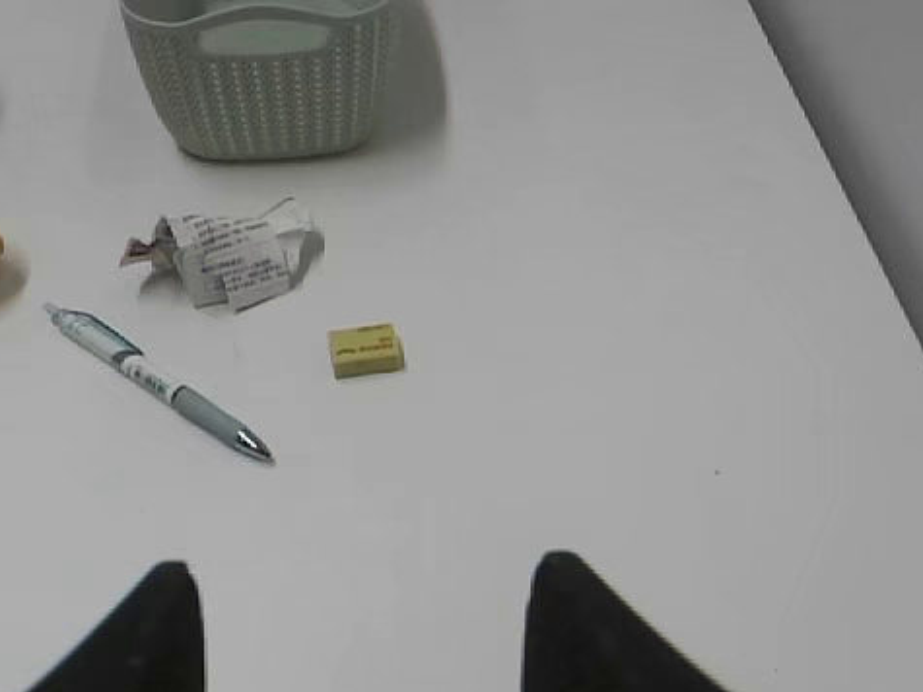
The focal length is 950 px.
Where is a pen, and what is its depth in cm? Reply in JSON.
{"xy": [90, 331], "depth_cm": 45.5}
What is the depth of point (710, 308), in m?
0.467
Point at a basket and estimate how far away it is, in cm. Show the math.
Pixel: (245, 78)
Edges: (144, 80), (385, 80)
Span in pixels = 385 - 144 = 241 px
Real span ≈ 12.7 cm
Distance = focal length × real span / span in pixels = 950 × 12.7 / 241 = 50.1 cm
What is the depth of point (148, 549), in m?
0.389
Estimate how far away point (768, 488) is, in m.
0.402
